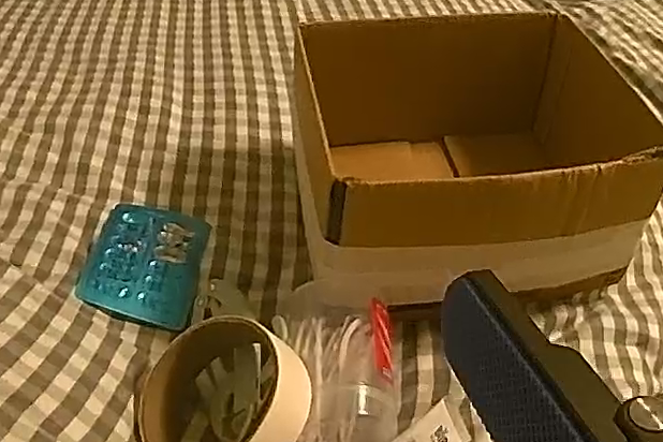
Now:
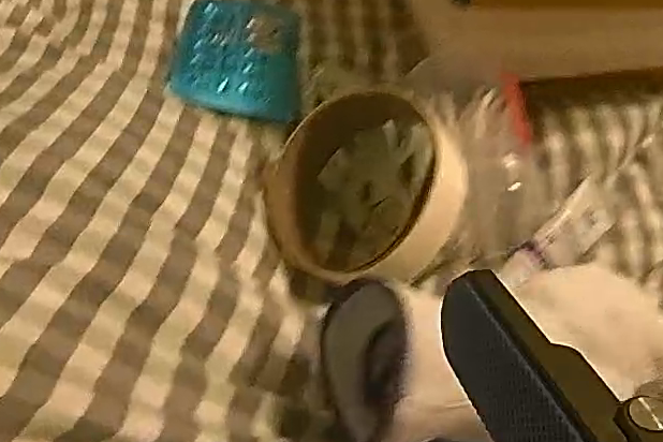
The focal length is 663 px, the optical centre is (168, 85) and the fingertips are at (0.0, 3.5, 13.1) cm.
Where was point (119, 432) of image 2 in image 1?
out of view
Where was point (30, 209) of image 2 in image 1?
out of view
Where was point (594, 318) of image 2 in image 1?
out of view
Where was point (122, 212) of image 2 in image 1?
out of view
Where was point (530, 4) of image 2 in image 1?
[401, 243]
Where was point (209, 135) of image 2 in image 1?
[96, 342]
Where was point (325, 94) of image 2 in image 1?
[211, 310]
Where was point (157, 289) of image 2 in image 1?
out of view
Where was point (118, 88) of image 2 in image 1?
[21, 294]
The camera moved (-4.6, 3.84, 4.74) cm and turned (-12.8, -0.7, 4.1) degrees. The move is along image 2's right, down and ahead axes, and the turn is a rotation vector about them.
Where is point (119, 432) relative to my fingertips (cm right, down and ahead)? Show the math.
In image 1: out of view, so can't triangulate
Depth by eye ≈ 13.8 cm
Right of the camera ≈ -1.1 cm
Down from the camera ≈ 8.0 cm
Offset = (right, down, depth) - fingertips = (-1.1, 8.0, 13.8) - (0.0, 3.5, 13.1) = (-1.1, 4.5, 0.7) cm
Between the fingers? no
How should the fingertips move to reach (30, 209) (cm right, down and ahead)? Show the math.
In image 1: out of view, so can't triangulate
Depth by eye ≈ 20.8 cm
Right of the camera ≈ -4.5 cm
Down from the camera ≈ 4.0 cm
Offset = (right, down, depth) - fingertips = (-4.5, 4.0, 20.8) - (0.0, 3.5, 13.1) = (-4.5, 0.5, 7.7) cm
Between the fingers? no
